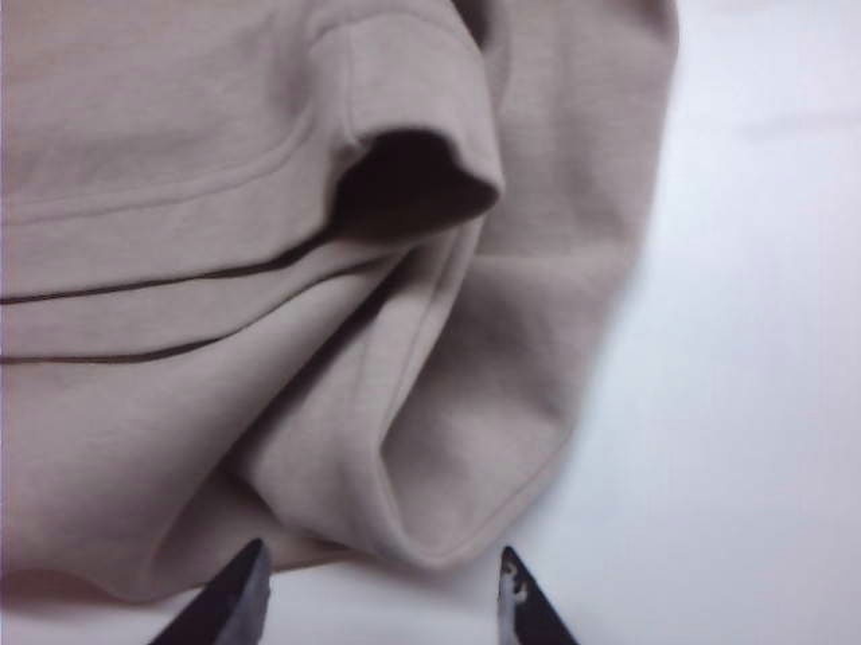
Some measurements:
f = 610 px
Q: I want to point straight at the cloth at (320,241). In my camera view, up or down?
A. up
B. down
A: A
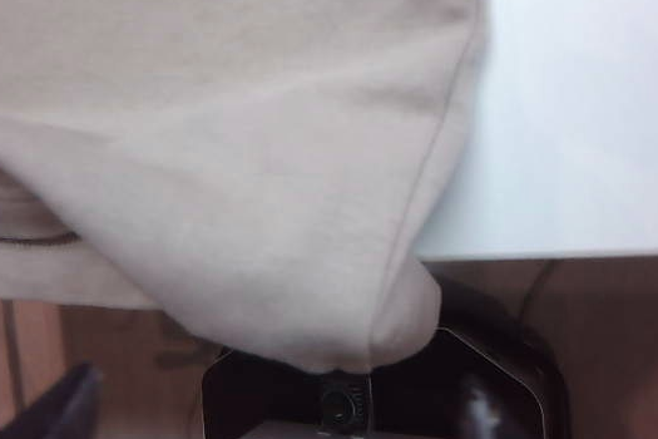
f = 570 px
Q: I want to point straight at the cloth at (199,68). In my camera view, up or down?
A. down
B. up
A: B
